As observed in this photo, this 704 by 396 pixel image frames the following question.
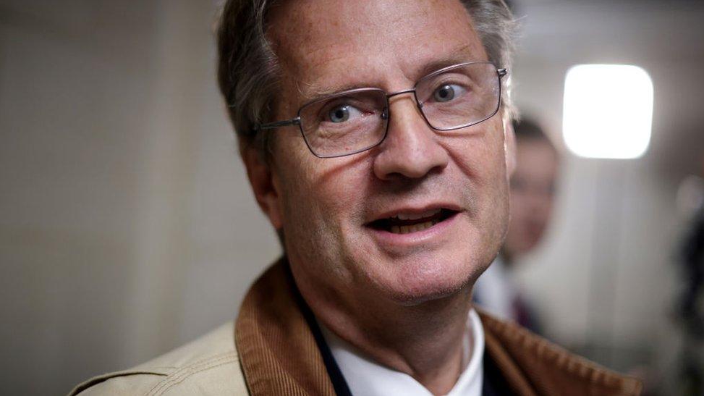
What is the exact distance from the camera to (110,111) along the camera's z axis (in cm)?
245

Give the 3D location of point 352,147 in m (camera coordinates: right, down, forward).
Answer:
(0.00, -0.10, 1.16)

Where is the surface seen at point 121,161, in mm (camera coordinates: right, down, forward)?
(-1028, -161, 2546)

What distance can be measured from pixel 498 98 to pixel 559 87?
3939mm

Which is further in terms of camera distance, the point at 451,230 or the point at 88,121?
the point at 88,121

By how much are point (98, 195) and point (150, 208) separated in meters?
0.35

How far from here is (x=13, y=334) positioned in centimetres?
208

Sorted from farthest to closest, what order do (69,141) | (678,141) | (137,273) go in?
(678,141), (137,273), (69,141)

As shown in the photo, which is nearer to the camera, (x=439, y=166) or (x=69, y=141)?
(x=439, y=166)

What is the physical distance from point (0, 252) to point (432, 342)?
5.32ft

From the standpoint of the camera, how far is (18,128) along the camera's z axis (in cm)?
205

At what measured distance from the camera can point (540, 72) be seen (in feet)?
16.0

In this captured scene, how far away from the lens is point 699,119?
4655 mm

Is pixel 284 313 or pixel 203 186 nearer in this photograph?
pixel 284 313

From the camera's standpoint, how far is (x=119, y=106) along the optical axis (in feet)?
8.20

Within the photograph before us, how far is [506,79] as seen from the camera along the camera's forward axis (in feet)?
4.51

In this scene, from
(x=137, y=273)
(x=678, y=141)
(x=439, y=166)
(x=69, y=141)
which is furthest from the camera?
(x=678, y=141)

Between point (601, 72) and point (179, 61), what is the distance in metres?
3.51

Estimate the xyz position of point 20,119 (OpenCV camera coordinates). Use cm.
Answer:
(-119, -28, 206)

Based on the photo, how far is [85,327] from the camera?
2393 mm

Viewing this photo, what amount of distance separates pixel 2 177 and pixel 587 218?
14.1ft

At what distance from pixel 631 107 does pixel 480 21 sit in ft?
12.6

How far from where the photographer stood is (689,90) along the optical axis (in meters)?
4.67
